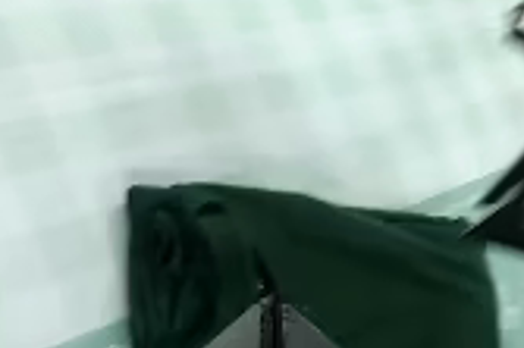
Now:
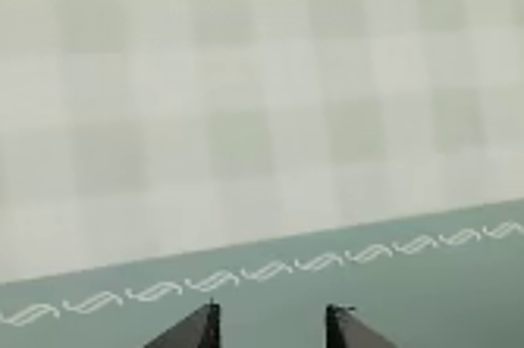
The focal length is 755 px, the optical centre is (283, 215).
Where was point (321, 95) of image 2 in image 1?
[31, 226]
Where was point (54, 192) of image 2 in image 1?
out of view
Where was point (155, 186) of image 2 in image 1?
out of view
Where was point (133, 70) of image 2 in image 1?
out of view
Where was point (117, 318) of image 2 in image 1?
out of view
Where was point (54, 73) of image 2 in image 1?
out of view
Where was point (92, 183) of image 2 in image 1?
out of view
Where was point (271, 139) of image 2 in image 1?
out of view
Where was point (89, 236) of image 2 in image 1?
out of view
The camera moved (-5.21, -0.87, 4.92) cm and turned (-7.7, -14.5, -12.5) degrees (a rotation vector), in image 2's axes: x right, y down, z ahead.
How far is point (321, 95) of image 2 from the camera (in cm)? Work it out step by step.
In image 1: (31, 226)
Lens distortion: small
With the camera's turn undone = (31, 226) rotated by (7.7, 14.5, 12.5) degrees = (242, 94)
Disparity in x = 242 - 321 = -79 px
Pixels from centre = 242 - 283 = -41 px
Depth = (focal length * move right - pixels from centre * move ahead) / disparity = (755 * (-5.21) - (-41) * 4.92) / (-79) = (-3933.55 - (-201.72)) / (-79) = -3731.83 / (-79) = 47.2 cm
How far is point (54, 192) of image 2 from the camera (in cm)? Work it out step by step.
In image 1: out of view, so can't triangulate
Depth: about 41.2 cm
